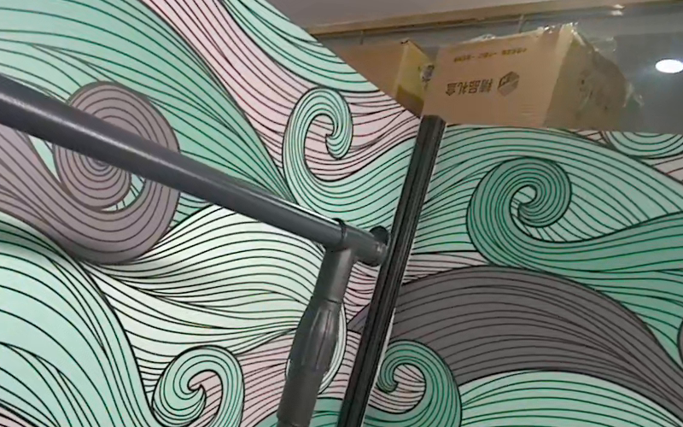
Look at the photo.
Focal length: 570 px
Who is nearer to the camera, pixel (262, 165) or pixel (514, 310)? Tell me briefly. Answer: Pixel (262, 165), by the look of it.
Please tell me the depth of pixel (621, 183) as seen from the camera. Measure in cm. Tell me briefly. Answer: Approximately 82.5 cm.
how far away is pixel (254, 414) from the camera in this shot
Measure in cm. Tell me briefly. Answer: Maybe 78.3 cm.
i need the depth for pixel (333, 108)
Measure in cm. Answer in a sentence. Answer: I'd estimate 82.6 cm.
